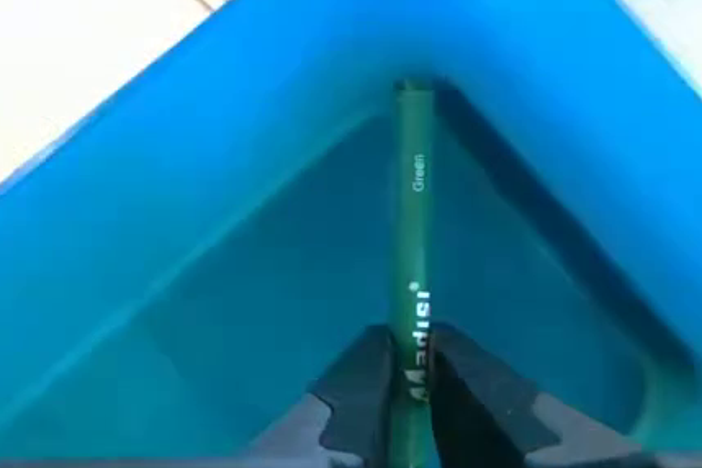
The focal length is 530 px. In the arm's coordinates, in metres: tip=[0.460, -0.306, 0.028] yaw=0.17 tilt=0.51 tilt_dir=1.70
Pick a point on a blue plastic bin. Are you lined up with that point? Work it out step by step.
Blue plastic bin: at (126, 310)
Going straight down, the gripper lands at: (405, 343)
Error right in the picture ≈ -0.065 m
Error up in the picture ≈ 0.008 m
Picture right, in the arm's axes = (cos(yaw), sin(yaw)) = (cos(0.17), sin(0.17)) = (0.986, 0.169)
Picture up, in the arm's axes = (-sin(yaw), cos(yaw)) = (-0.169, 0.986)
Move = error right × picture right + error up × picture up = -0.065 × (0.986, 0.169) + 0.008 × (-0.169, 0.986) = (-0.065, -0.003) m
New position = tip + move = (0.460, -0.306) + (-0.065, -0.003) = (0.395, -0.309) m
Length of the move = √((-0.065)² + (-0.003)²) = 0.065 m
Lined up (within 0.02 m)? 0.065 ≥ 0.02, so no
